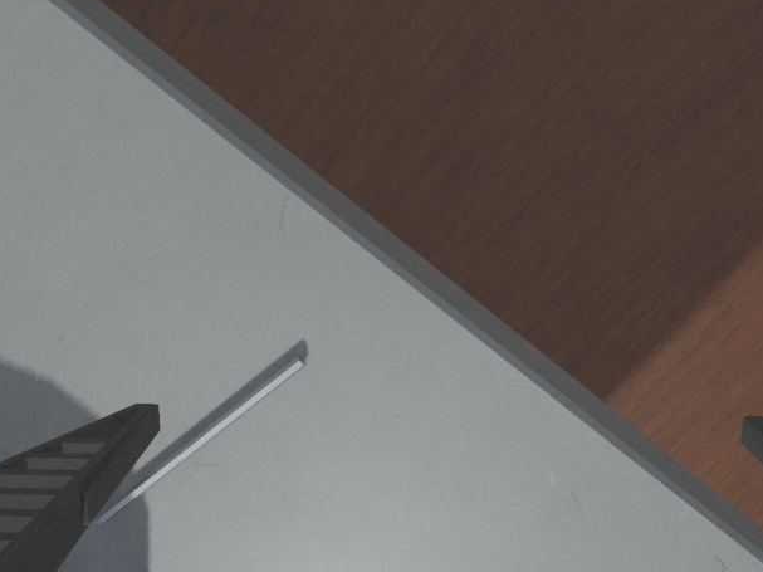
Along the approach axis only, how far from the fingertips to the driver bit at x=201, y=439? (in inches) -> 2.5 in
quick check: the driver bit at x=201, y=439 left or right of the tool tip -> Left
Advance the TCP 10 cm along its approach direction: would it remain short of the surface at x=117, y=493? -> No
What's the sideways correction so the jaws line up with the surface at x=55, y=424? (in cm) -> 10.9 cm left
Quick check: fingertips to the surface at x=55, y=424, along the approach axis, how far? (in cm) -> 6.8 cm
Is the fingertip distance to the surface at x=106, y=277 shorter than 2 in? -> No
